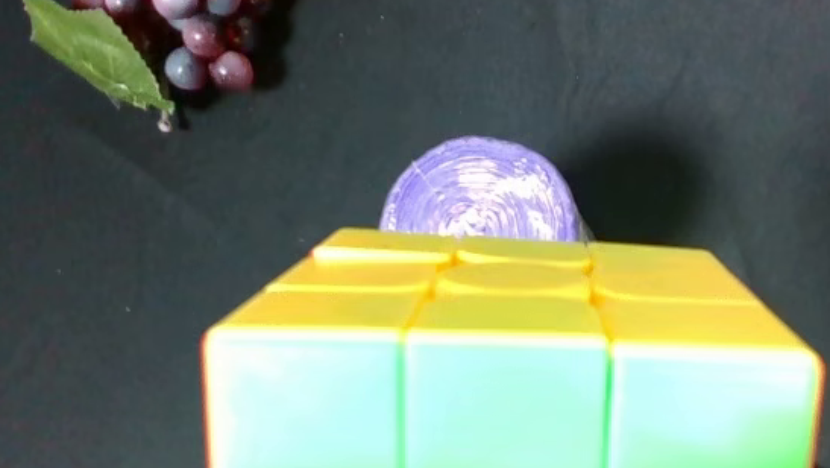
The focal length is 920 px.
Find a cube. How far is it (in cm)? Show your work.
Pixel: (506, 373)
Edges: (406, 407), (604, 415)
Apparent size = √((604 - 406)² + (415 - 407)²) = 198 px
Real size ≈ 1.8 cm
Depth = focal length · real size / apparent size = 920 · 1.8 / 198 = 8.4 cm
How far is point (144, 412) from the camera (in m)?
0.42
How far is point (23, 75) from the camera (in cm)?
45.3
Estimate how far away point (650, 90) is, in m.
0.39
